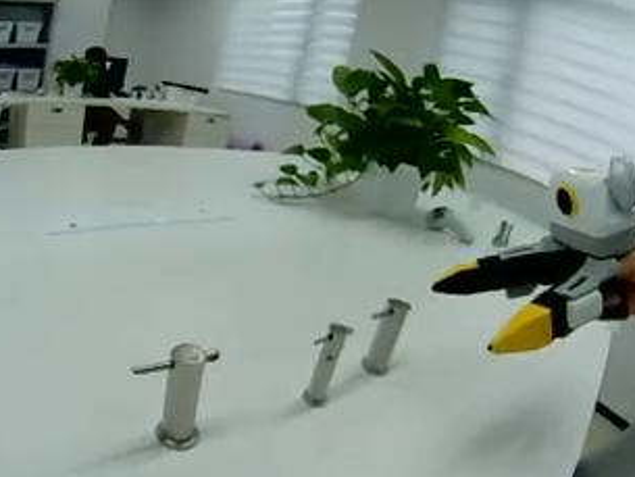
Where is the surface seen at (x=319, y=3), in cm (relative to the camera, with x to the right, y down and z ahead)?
(9.1, -192.1, 323.9)

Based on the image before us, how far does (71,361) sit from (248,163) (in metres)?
0.983

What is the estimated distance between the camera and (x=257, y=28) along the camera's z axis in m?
3.719

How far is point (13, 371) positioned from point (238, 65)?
4089 millimetres

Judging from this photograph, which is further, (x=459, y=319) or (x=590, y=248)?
(x=459, y=319)

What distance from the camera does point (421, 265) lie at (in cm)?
71.0

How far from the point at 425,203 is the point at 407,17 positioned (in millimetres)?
2034

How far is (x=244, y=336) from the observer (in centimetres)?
37.0

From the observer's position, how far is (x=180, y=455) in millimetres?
225

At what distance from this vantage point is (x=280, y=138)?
3.598 meters

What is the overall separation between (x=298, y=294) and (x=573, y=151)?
226.4 cm

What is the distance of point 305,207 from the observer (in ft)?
2.850

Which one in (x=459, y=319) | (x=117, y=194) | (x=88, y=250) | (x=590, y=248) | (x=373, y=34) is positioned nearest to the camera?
(x=590, y=248)

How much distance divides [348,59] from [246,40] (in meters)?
1.254

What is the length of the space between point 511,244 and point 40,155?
121.1 cm

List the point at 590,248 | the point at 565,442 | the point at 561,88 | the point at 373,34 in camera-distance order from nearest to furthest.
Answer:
the point at 590,248 → the point at 565,442 → the point at 561,88 → the point at 373,34

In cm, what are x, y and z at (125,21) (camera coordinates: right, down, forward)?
(-217.7, -275.7, 458.8)

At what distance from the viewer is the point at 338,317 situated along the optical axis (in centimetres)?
45.3

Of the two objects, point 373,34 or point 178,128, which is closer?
point 373,34

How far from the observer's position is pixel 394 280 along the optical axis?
23.78 inches

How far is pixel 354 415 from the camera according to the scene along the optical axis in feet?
1.006

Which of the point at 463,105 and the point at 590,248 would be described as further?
the point at 463,105

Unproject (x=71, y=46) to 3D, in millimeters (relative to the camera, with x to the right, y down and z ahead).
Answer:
(-2652, -2325, 4151)
